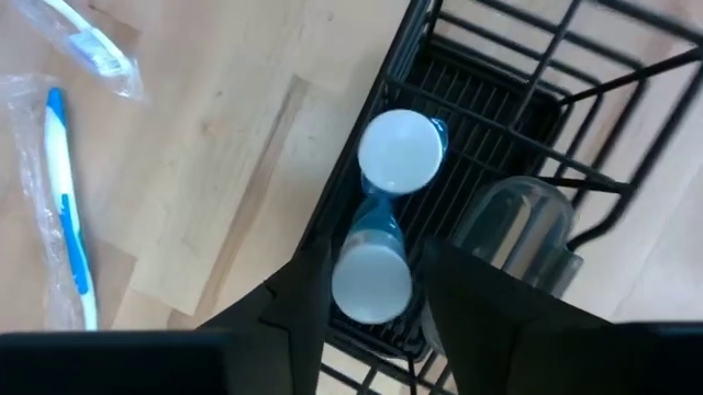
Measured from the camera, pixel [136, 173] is 206 mm away.
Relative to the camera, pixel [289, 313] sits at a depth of 62 mm.
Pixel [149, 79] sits 199 mm from the camera.
